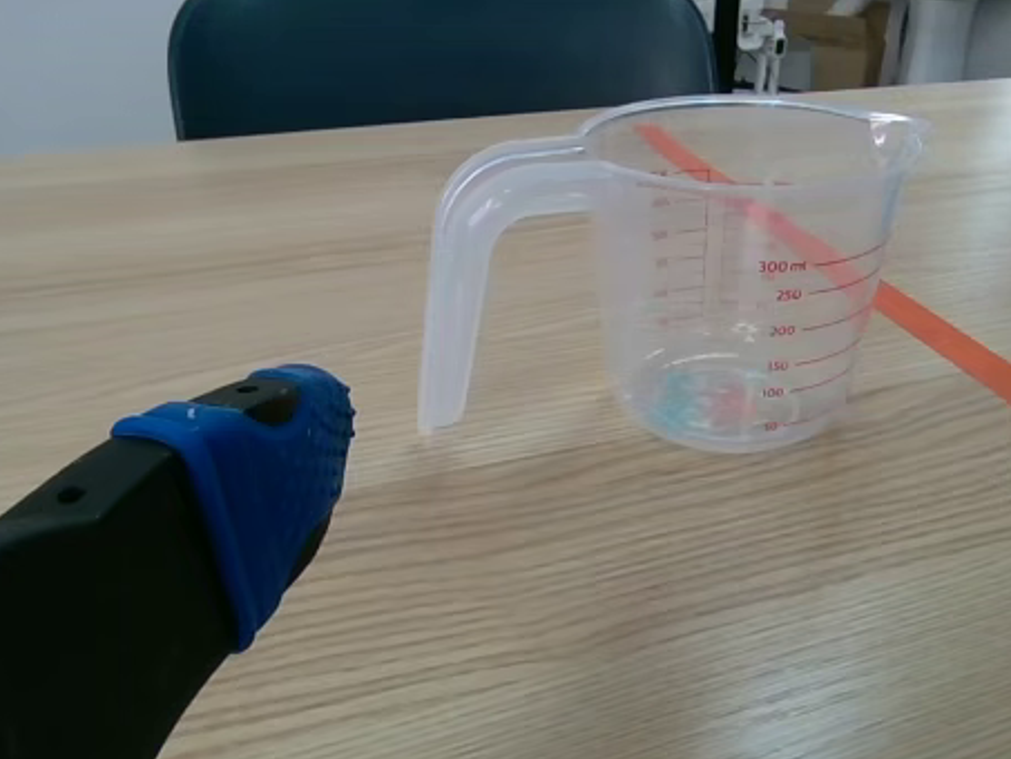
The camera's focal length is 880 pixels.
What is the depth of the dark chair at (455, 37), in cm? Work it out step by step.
True span ≈ 42.9 cm
Opposite edges: (169, 60), (700, 18)
Span in the image = √((700 − 169)² + (60 − 18)²) = 533 px
Distance = focal length × true span / span in the image = 880 × 42.9 / 533 = 70.8 cm
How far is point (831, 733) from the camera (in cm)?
18.5
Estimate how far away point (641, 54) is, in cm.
74.6
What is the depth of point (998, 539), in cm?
23.7
